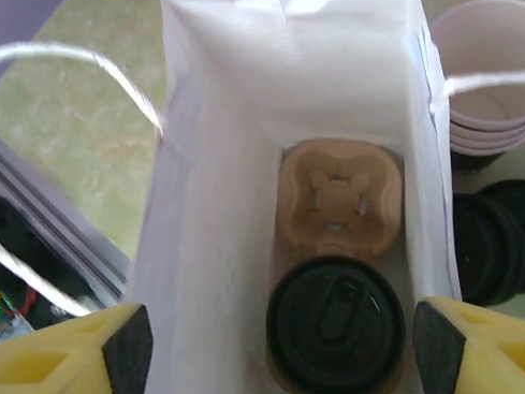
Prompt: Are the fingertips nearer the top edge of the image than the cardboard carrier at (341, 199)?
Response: No.

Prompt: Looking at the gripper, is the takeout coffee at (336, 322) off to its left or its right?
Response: Pretty sure it's right.

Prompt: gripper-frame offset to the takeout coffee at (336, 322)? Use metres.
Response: Move 0.036 metres right, 0.128 metres down and 0.121 metres forward.

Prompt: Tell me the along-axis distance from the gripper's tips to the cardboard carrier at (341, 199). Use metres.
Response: The cardboard carrier at (341, 199): 0.281 metres.

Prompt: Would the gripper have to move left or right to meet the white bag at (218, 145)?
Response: That's left.

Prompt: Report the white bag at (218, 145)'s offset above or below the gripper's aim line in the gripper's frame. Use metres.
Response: The up/down move of the end effector in its own frame that lines it up with the white bag at (218, 145) is 0.030 metres down.

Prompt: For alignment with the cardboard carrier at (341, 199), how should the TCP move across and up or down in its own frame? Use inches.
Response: Move 2.5 inches right and 5.3 inches down.

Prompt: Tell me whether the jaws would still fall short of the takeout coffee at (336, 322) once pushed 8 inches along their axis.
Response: no

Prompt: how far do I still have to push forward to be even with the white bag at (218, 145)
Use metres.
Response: Something like 0.168 metres.

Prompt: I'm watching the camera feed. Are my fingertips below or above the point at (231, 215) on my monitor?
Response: In the shot, the fingertips are below the point at (231, 215).

